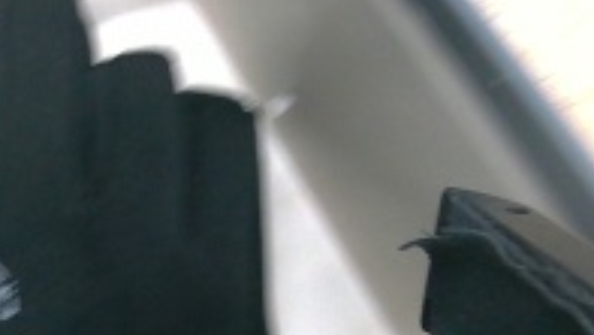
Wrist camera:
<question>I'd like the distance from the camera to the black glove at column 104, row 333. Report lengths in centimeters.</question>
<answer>Roughly 17.1 cm.</answer>
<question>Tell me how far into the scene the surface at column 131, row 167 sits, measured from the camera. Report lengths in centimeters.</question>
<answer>Around 19.8 cm.</answer>
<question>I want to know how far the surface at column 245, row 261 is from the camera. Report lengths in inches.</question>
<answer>7.7 in.</answer>
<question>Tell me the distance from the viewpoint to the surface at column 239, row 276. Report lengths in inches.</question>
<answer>Depth: 7.5 in.</answer>
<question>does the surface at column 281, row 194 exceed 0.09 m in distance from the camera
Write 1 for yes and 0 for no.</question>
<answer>1</answer>
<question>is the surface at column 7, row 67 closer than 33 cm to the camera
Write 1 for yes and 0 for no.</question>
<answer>1</answer>
